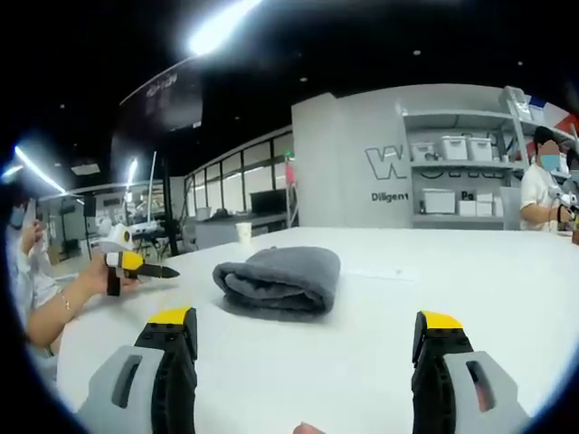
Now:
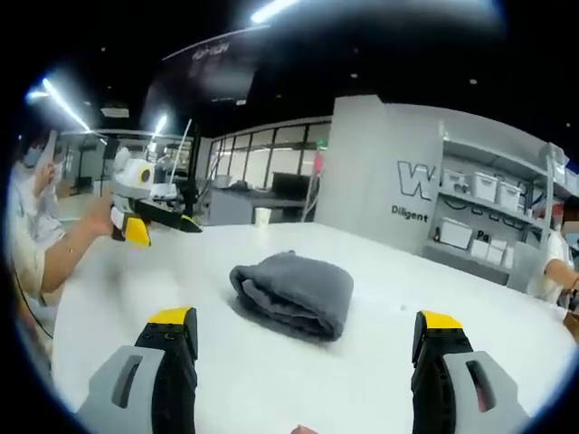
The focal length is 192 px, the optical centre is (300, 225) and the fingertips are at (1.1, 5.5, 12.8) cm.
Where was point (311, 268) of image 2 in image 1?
[291, 252]
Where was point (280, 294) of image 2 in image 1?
[261, 278]
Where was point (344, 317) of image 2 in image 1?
[332, 286]
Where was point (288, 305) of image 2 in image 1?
[271, 287]
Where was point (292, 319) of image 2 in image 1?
[280, 302]
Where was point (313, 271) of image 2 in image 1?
[293, 254]
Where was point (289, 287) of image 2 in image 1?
[268, 269]
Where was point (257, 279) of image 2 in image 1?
[237, 271]
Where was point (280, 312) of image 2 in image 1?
[266, 297]
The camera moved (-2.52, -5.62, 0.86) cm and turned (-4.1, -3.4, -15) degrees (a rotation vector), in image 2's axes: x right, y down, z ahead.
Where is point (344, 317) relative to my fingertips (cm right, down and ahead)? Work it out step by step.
Match in image 1: (332, 286)
Lens distortion: too large to triangulate
Estimated depth ≈ 24.4 cm
Right of the camera ≈ 6.2 cm
Down from the camera ≈ 12.9 cm
Offset = (right, down, depth) - fingertips = (6.2, 12.9, 24.4) - (1.1, 5.5, 12.8) = (5.1, 7.4, 11.6) cm
Is that point where the fingertips would close? no
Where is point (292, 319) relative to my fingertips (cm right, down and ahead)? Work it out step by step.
Match in image 1: (280, 302)
Lens distortion: too large to triangulate
Estimated depth ≈ 25.1 cm
Right of the camera ≈ -1.1 cm
Down from the camera ≈ 13.4 cm
Offset = (right, down, depth) - fingertips = (-1.1, 13.4, 25.1) - (1.1, 5.5, 12.8) = (-2.2, 7.9, 12.3) cm
Is that point where the fingertips would close? no
